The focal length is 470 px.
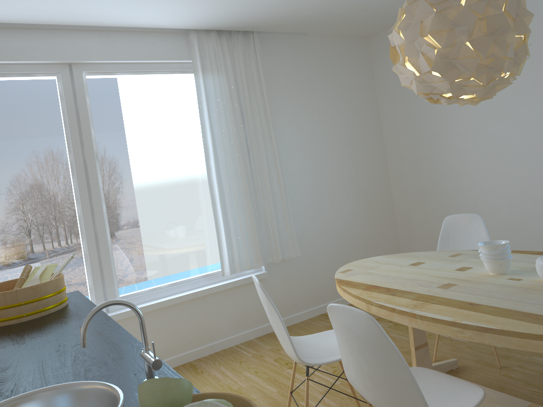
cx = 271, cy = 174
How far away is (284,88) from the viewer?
449 centimetres

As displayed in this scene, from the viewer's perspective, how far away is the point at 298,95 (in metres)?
4.56

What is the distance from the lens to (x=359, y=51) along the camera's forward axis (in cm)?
502

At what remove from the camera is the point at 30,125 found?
3422 millimetres

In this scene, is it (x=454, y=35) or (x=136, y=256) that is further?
(x=136, y=256)

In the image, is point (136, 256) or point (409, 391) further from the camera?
point (136, 256)

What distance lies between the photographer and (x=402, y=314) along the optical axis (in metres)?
2.06

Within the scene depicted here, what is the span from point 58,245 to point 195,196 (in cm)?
114

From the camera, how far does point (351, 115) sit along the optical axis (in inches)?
193

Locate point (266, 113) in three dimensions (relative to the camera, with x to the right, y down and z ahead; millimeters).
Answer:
(-46, -557, 4296)

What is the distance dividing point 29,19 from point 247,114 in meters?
1.82

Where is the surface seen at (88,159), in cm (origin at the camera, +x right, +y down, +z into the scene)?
(-139, -11, 358)

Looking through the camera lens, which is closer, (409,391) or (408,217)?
(409,391)

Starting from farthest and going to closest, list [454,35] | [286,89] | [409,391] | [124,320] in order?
1. [286,89]
2. [124,320]
3. [454,35]
4. [409,391]

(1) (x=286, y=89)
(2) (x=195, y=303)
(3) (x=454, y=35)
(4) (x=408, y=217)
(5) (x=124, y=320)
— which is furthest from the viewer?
(4) (x=408, y=217)

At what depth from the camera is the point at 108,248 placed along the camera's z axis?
11.8 feet

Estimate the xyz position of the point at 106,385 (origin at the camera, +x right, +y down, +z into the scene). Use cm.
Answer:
(-40, 52, 115)

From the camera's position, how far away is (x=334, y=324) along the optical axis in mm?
1763

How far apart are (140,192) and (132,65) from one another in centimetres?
103

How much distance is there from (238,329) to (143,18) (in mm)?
2654

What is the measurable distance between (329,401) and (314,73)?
3.02 m

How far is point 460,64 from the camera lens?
2022 mm

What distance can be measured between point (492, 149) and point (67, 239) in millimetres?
3536
